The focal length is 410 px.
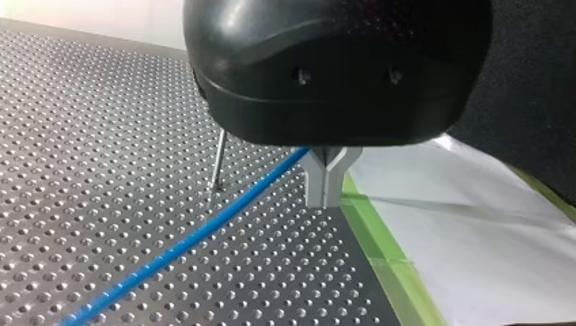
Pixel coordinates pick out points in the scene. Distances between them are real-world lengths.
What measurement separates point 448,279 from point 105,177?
38.7 centimetres

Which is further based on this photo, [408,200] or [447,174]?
[447,174]

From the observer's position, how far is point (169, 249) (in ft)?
1.240

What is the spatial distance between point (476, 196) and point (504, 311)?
247 millimetres

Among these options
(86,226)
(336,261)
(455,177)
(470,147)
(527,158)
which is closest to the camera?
(86,226)

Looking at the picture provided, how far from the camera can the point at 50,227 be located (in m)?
0.364

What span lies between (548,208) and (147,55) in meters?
0.740

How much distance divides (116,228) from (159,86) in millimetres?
339

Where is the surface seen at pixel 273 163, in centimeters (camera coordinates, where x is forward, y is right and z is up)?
(55.5, -2.5, 1.6)

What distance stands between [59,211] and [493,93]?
745 mm

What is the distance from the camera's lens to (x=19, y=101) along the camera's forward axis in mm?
522

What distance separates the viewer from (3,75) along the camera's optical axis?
0.562 meters

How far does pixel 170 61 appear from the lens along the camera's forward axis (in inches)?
30.08

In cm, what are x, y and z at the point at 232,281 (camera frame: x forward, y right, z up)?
(36.7, -5.3, -9.4)

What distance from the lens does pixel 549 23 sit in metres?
0.699

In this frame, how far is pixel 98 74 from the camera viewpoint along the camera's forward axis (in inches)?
25.27

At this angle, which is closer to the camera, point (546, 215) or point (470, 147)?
point (546, 215)

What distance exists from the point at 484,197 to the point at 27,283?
606 millimetres

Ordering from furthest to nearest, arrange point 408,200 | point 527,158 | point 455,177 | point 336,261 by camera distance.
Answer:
point 527,158 > point 455,177 > point 408,200 > point 336,261

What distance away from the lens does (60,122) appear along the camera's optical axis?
50.3cm

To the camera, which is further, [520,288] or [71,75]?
[71,75]

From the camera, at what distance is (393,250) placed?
1.530 ft

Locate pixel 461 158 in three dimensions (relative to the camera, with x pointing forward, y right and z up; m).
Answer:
(0.779, 0.317, 0.033)
